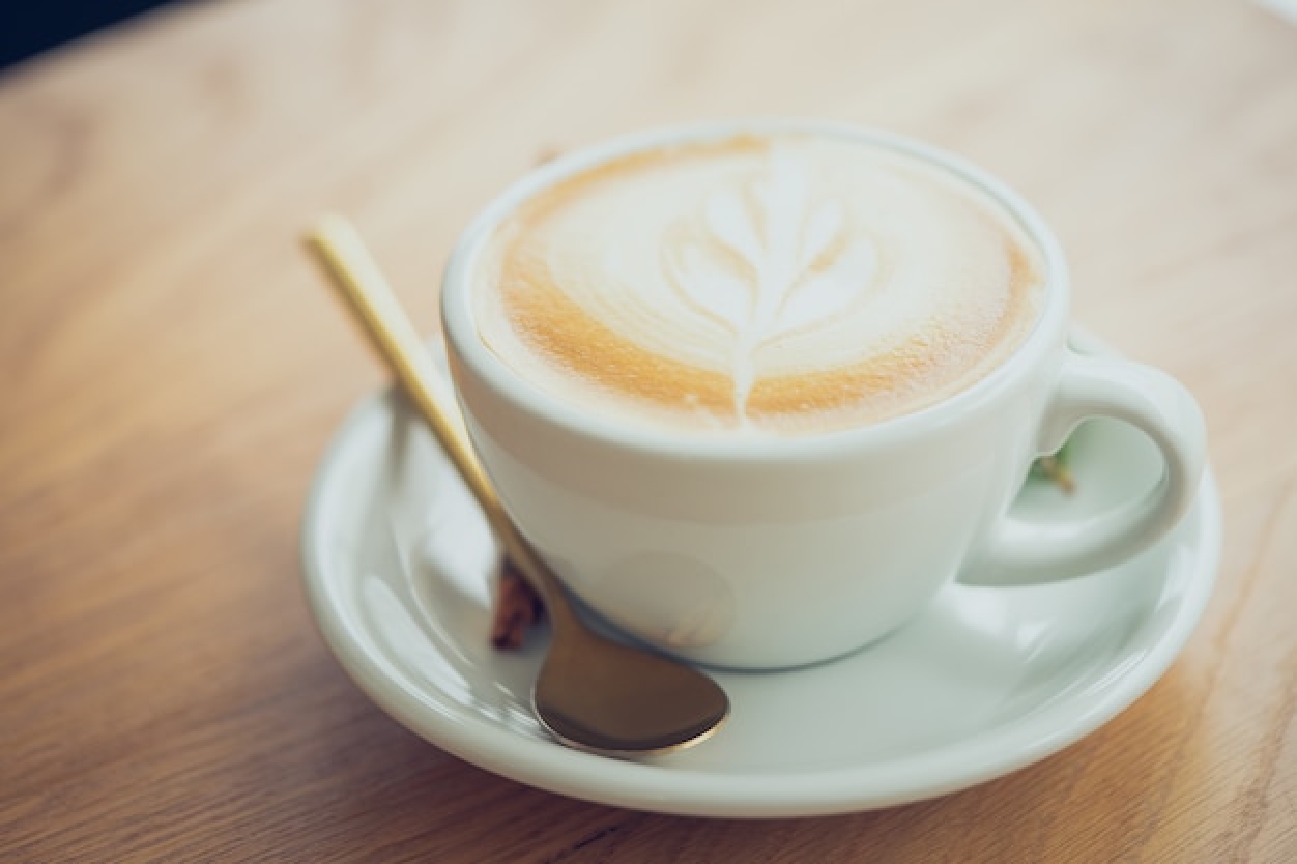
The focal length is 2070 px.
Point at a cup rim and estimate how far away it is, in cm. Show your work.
Pixel: (746, 442)
Edge pixels: (442, 311), (1070, 293)
Apparent size = sqrt((1070 - 442)^2 + (311 - 293)^2) = 628 px
Real size: about 9.6 cm
Distance from the camera = focal length * real size / apparent size = 2070 * 9.6 / 628 = 31.6 cm
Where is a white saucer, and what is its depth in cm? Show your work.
Pixel: (788, 717)
Edge pixels: (315, 612), (1161, 674)
Apparent size = sqrt((1161 - 315)^2 + (674 - 612)^2) = 848 px
Real size: about 13.6 cm
Distance from the camera = focal length * real size / apparent size = 2070 * 13.6 / 848 = 33.2 cm
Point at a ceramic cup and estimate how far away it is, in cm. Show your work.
Pixel: (809, 494)
Edge pixels: (485, 463), (1200, 469)
Apparent size = sqrt((1200 - 485)^2 + (469 - 463)^2) = 715 px
Real size: about 10.9 cm
Distance from the camera = focal length * real size / apparent size = 2070 * 10.9 / 715 = 31.6 cm
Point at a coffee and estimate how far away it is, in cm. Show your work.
Pixel: (759, 286)
Edge pixels: (477, 291), (1041, 278)
Apparent size = sqrt((1041 - 477)^2 + (291 - 278)^2) = 564 px
Real size: about 9.1 cm
Distance from the camera = focal length * real size / apparent size = 2070 * 9.1 / 564 = 33.4 cm
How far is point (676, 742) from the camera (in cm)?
31.6
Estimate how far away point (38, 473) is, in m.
0.407
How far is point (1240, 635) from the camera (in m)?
0.339
